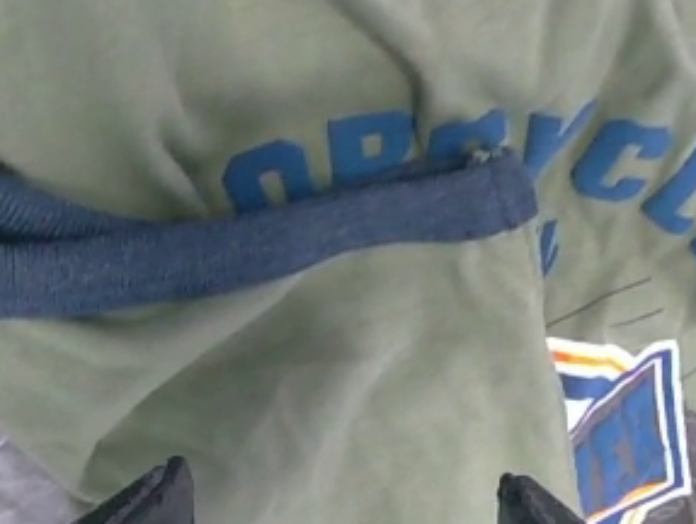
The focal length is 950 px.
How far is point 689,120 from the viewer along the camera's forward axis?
225 mm

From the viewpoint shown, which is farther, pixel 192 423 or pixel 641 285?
pixel 641 285

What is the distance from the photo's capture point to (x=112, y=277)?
193mm

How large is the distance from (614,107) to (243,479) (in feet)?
0.42

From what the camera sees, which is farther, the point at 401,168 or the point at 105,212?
the point at 401,168

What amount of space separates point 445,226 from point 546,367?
51 mm

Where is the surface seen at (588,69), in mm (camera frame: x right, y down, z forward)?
(53, -42, 215)

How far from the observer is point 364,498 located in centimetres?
25.7

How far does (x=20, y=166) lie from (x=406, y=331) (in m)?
0.10

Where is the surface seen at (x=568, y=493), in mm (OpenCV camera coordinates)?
(62, 65, 261)

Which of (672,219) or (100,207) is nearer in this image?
(100,207)

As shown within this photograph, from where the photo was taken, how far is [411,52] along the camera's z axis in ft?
0.65

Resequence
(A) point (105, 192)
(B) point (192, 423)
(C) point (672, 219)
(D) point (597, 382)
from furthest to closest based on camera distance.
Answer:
(D) point (597, 382) > (C) point (672, 219) > (B) point (192, 423) > (A) point (105, 192)

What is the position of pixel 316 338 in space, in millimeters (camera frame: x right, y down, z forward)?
(-7, 18, 225)

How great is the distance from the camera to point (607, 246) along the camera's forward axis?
10.12 inches

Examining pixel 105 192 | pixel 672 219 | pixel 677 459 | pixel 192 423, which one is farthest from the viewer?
pixel 677 459

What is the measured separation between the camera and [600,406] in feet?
0.90

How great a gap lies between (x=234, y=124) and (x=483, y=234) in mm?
61

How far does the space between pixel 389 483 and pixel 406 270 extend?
0.229 ft

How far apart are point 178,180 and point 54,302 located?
3.5cm

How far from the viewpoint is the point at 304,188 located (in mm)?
224

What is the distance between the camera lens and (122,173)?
194 millimetres

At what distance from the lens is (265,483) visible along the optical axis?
23.8 cm
